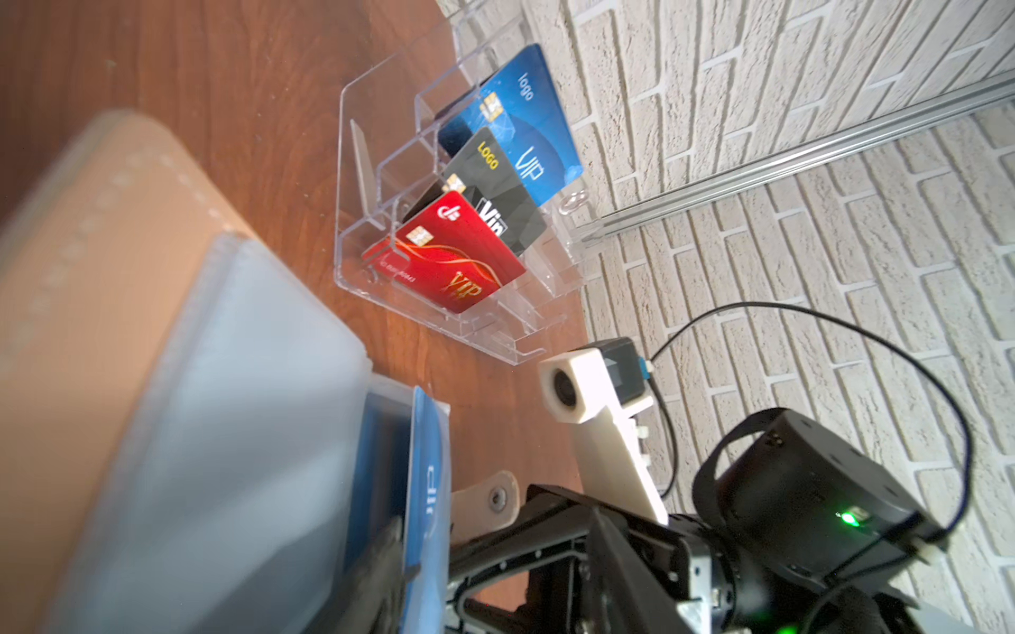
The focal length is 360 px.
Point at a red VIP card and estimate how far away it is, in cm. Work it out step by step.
Pixel: (456, 262)
Edges: (409, 287), (490, 228)
Apparent span = √((490 - 409)² + (287 - 228)²) = 100 px
Real span ≈ 5.4 cm
Depth = focal length · real span / apparent span = 360 · 5.4 / 100 = 19.4 cm
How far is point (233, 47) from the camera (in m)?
0.128
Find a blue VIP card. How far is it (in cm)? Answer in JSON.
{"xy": [516, 106], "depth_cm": 17.8}
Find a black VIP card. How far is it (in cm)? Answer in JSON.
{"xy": [481, 175], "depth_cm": 17.8}
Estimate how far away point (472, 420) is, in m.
0.232
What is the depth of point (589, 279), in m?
0.823
